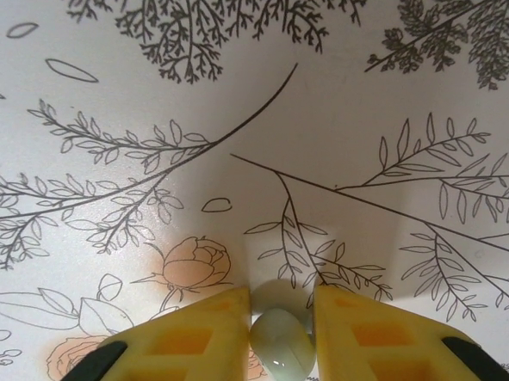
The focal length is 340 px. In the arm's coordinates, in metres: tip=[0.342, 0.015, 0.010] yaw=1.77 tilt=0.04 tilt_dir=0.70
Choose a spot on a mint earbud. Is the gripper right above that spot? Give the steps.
Mint earbud: at (282, 347)
Where the gripper would land: (282, 302)
Gap right in the picture ~ 0.000 m
Gap up in the picture ~ -0.003 m
Picture right, in the arm's axes = (cos(yaw), sin(yaw)) = (cos(1.77), sin(1.77)) = (-0.198, 0.980)
Picture up, in the arm's axes = (-sin(yaw), cos(yaw)) = (-0.980, -0.198)
Move = gap right * picture right + gap up * picture up = 0.000 * (-0.198, 0.980) + (-0.003) * (-0.980, -0.198) = (0.003, 0.001) m
Goal = tip + move = (0.342, 0.015) + (0.003, 0.001) = (0.345, 0.016) m
Length of the move = sqrt(0.003**2 + 0.001**2) = 0.003 m
Lined up (within 0.02 m)? 0.003 < 0.02, so yes
